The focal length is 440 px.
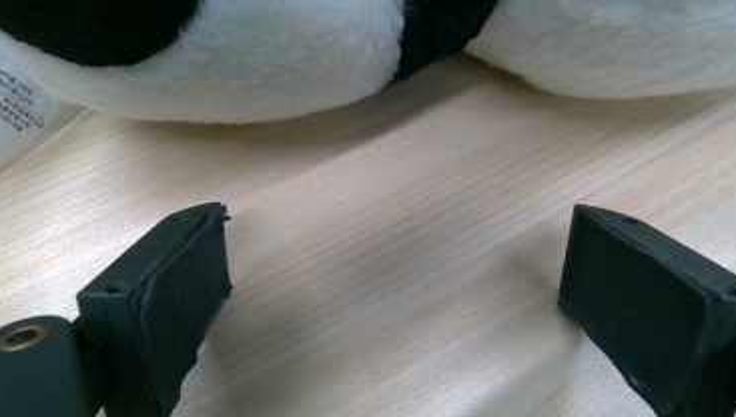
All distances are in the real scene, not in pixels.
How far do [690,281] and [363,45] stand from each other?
2.56 inches

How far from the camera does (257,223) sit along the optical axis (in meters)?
0.112

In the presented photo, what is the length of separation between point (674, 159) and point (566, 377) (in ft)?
0.235

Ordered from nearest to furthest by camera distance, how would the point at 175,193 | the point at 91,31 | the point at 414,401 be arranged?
1. the point at 91,31
2. the point at 414,401
3. the point at 175,193

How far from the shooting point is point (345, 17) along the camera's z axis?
0.245ft

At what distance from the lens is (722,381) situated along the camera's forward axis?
0.207ft

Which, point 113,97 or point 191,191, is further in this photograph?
point 191,191

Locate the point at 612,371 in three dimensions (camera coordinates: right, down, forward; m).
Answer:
(0.055, 0.037, 0.100)

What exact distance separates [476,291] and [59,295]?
10.0cm

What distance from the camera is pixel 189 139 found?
123mm

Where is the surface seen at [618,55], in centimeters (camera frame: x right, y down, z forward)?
(5.4, -3.3, 9.5)

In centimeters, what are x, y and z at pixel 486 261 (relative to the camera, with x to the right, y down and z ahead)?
(2.9, 1.3, 10.9)

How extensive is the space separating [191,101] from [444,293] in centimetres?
7.0

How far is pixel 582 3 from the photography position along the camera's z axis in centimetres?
8.7

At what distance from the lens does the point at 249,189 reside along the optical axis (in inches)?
4.57

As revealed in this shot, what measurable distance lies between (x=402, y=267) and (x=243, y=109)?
52 mm

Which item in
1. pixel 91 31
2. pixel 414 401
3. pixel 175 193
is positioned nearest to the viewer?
pixel 91 31

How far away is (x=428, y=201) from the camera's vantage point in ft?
0.381

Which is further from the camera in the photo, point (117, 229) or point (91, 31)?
point (117, 229)

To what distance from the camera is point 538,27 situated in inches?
3.72

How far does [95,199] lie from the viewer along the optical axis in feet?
0.372
